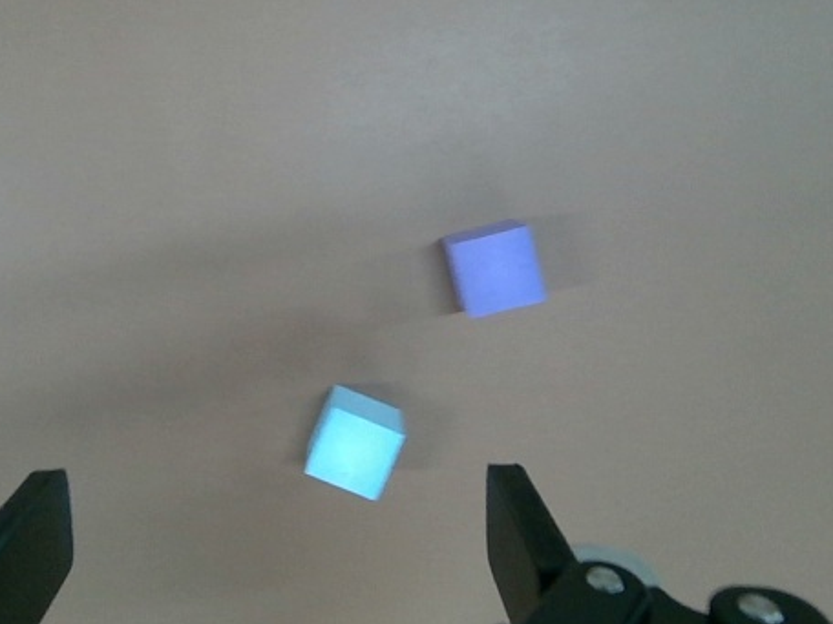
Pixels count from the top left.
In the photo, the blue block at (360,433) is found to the right of the gripper.
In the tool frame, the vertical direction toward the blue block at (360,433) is down.
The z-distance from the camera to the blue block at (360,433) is 0.553 meters.
